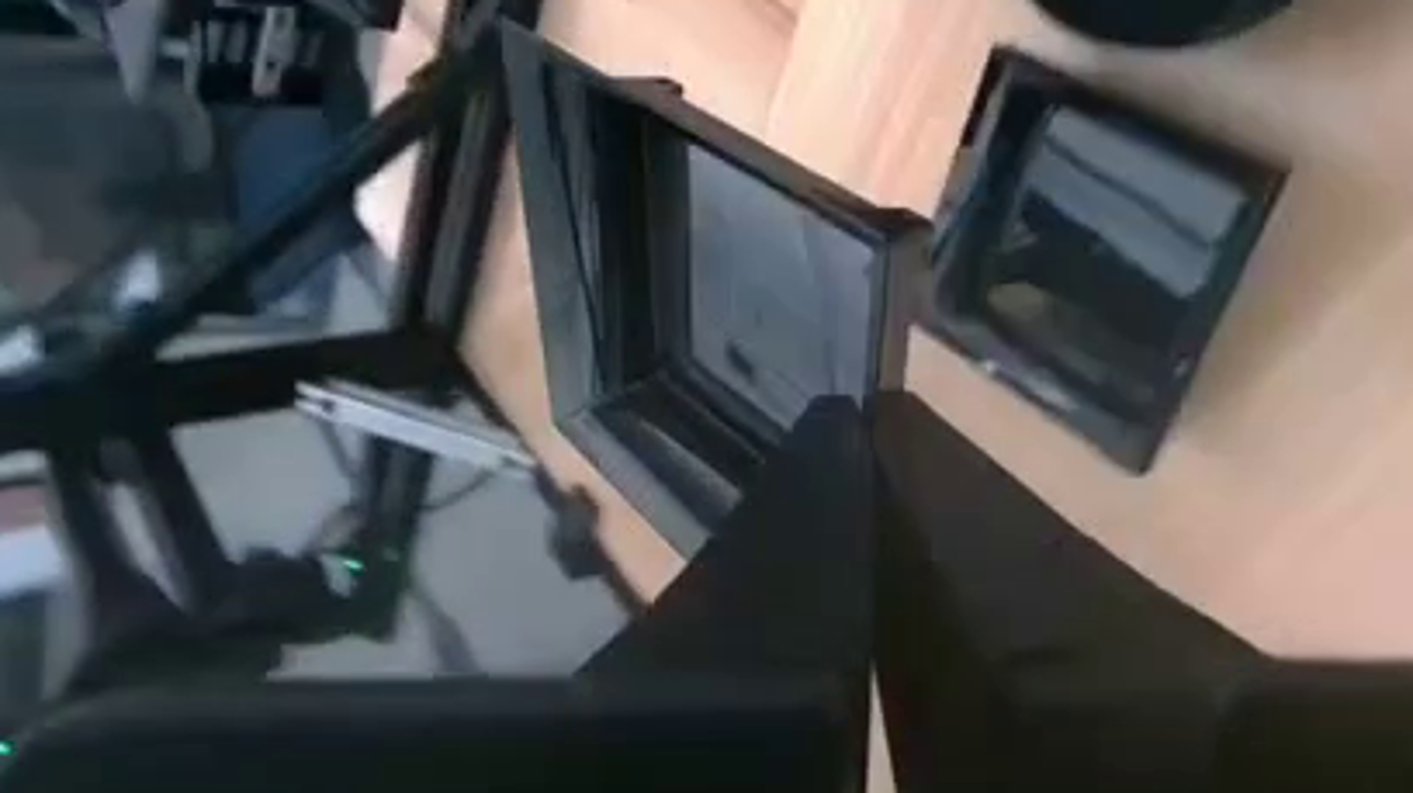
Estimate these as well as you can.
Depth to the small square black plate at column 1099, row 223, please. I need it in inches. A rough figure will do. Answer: ~8 in.
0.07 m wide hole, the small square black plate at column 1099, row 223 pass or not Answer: Yes.
